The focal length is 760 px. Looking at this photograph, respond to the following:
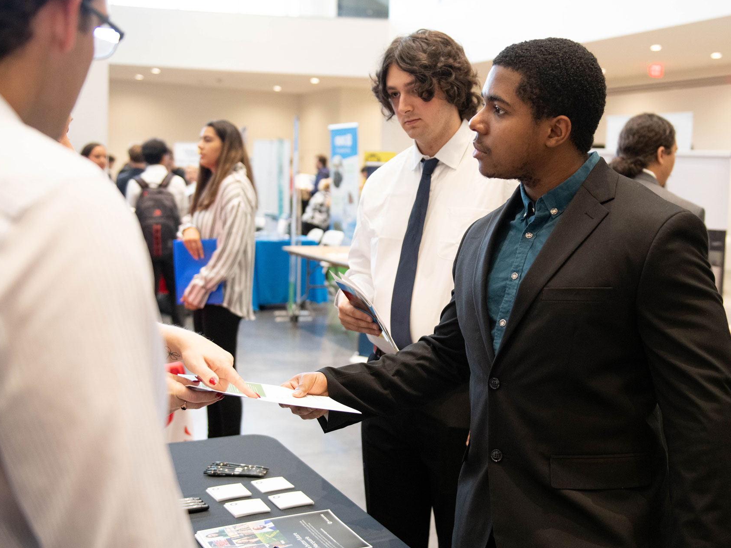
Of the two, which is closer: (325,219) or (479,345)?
(479,345)

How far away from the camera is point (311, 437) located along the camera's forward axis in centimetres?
477

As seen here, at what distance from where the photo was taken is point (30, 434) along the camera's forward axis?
18.7 inches

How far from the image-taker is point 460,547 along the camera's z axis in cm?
150

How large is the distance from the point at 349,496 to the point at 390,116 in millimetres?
2107

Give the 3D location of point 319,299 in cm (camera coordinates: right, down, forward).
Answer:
(-58, 32, 978)

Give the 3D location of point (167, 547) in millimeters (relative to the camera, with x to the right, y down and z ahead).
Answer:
(-128, 178, 497)

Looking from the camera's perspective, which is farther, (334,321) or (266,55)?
(266,55)

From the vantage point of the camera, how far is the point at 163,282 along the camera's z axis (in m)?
7.56

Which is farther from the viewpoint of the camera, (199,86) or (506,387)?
(199,86)

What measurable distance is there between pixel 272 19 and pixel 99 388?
1506 cm

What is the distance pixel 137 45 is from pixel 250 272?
38.2ft

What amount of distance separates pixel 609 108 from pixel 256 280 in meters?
8.40

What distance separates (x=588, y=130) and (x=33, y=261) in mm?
1213

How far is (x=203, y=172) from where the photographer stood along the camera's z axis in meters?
4.31

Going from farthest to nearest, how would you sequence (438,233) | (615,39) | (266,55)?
(266,55) → (615,39) → (438,233)

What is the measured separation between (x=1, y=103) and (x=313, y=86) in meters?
18.0

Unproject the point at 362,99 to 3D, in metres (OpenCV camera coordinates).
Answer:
(-0.05, -3.91, 17.27)

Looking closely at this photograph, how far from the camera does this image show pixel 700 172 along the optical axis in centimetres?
835

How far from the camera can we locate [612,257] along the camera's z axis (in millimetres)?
1281

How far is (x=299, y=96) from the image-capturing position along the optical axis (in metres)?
19.8

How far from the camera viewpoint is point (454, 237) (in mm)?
2114

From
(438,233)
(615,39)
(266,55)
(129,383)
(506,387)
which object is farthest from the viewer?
(266,55)
